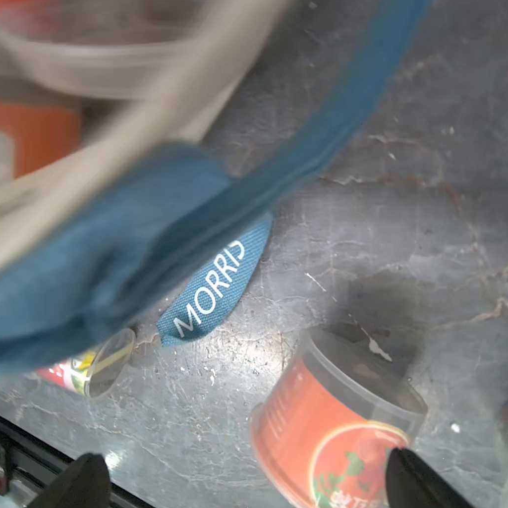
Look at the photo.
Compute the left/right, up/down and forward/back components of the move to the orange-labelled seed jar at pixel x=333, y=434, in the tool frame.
Move 1.3 inches to the right, 0.9 inches down and 1.2 inches forward.
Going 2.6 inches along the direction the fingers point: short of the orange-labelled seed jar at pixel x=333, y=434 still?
No.
